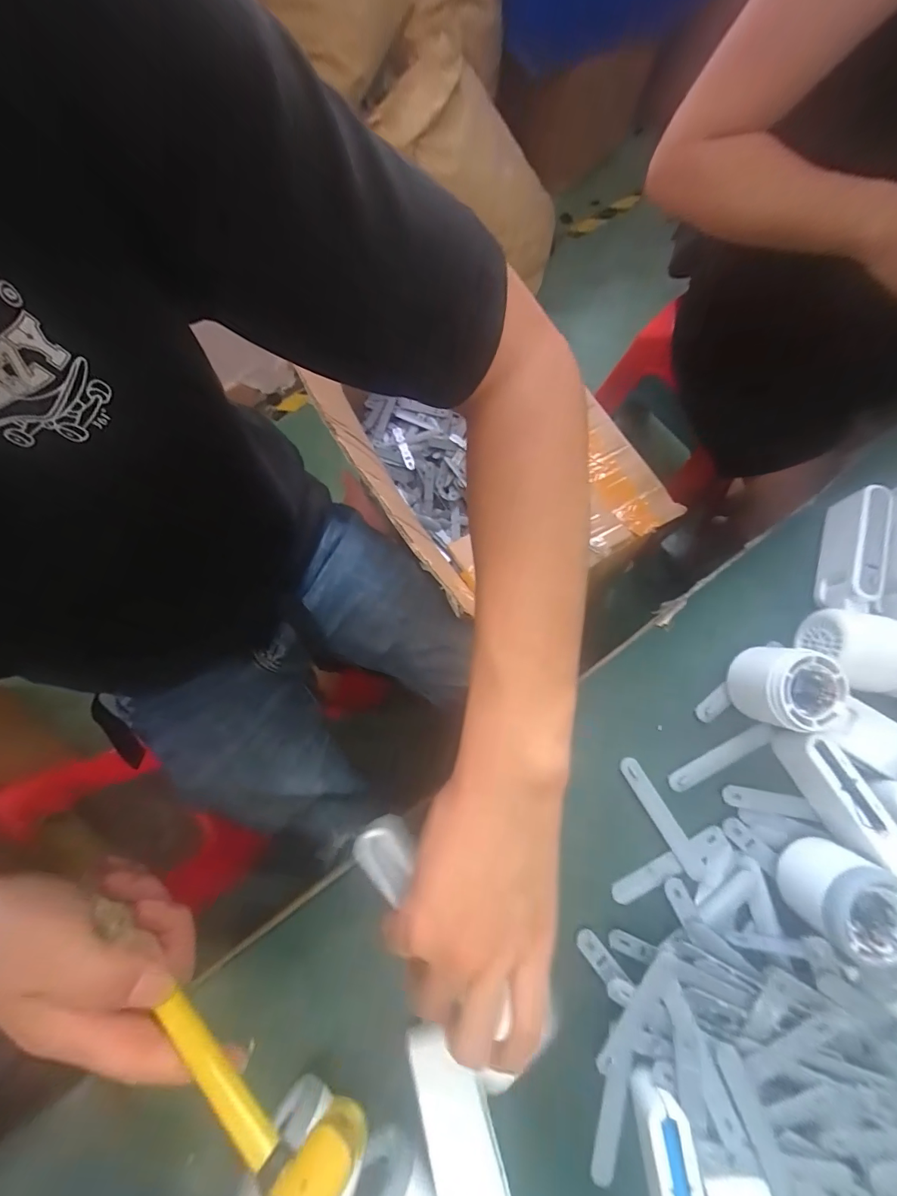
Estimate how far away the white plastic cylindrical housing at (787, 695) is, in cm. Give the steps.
Edges: (725, 688), (848, 688)
Physical size ≈ 9.3 cm
Apparent size = 848 − 725 = 123 px
Focal length ≈ 430 px
Depth = focal length × physical size ÷ apparent size = 430 × 9.3 ÷ 123 = 32.5 cm
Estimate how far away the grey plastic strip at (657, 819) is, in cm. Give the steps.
Edges: (623, 758), (702, 878)
Physical size ≈ 11.0 cm
Apparent size = √((702 − 623)² + (878 − 758)²) = 144 px
Depth = focal length × physical size ÷ apparent size = 430 × 11.0 ÷ 144 = 32.8 cm
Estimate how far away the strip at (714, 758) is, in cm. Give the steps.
Edges: (670, 788), (771, 728)
Physical size ≈ 9.2 cm
Apparent size = √((771 − 670)² + (788 − 728)²) = 117 px
Depth = focal length × physical size ÷ apparent size = 430 × 9.2 ÷ 117 = 33.8 cm
